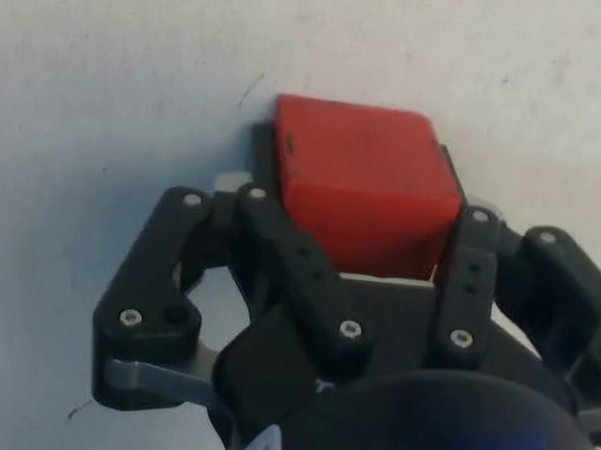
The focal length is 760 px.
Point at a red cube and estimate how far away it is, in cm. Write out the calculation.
Pixel: (361, 186)
Edge pixels: (279, 178), (461, 203)
Apparent span = sqrt((461 - 279)^2 + (203 - 178)^2) = 184 px
Actual span ≈ 4.8 cm
Distance from the camera = focal length * actual span / apparent span = 760 * 4.8 / 184 = 19.8 cm
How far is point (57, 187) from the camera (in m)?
0.262
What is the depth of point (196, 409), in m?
0.347
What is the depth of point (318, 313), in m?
0.149
